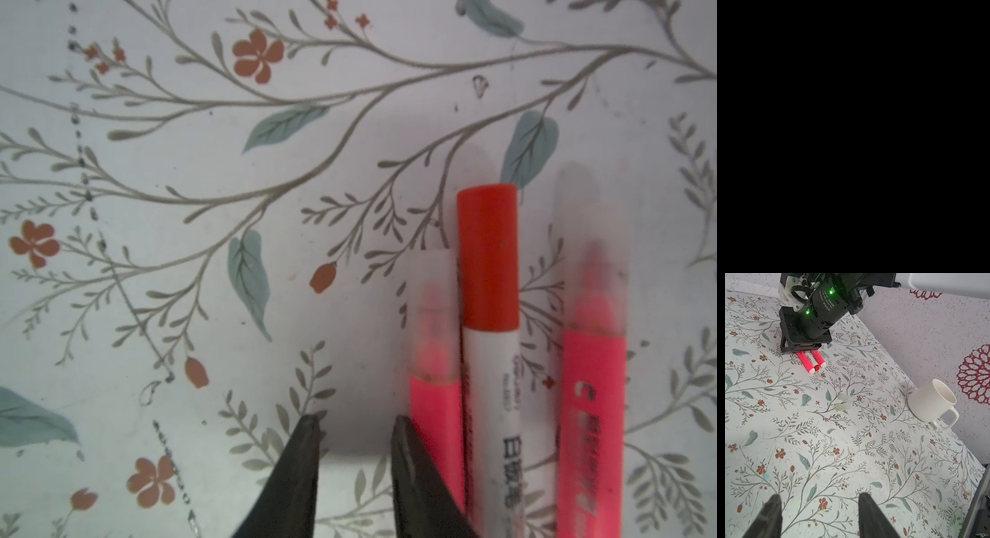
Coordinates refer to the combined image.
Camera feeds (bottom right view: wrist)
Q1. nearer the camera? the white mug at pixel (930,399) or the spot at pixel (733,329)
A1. The spot at pixel (733,329)

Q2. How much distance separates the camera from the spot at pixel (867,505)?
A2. About 3.2 in

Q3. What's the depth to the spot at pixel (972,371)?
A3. About 24.2 in

